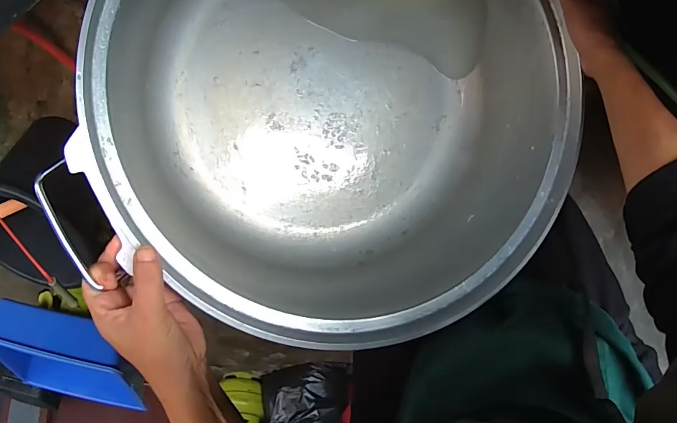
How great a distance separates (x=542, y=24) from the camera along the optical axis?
0.421m

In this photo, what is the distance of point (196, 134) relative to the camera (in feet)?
1.556

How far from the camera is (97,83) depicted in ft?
0.964

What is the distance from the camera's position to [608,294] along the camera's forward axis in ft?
1.322

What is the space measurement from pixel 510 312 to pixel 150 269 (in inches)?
12.24

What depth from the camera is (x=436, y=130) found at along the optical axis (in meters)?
0.562

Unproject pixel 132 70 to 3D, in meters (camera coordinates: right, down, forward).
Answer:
(-0.210, -0.138, 0.392)

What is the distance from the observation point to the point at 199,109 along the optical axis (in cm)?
47.3

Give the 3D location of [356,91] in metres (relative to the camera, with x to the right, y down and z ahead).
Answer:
(0.021, -0.148, 0.528)

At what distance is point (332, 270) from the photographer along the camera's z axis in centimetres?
49.6

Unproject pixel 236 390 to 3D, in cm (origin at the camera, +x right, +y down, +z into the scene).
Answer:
(-46.2, 78.3, 178.8)

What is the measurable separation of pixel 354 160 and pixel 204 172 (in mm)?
180

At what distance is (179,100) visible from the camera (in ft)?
1.512

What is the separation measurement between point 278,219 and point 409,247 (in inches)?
6.31

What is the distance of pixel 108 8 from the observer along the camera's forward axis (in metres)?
0.286
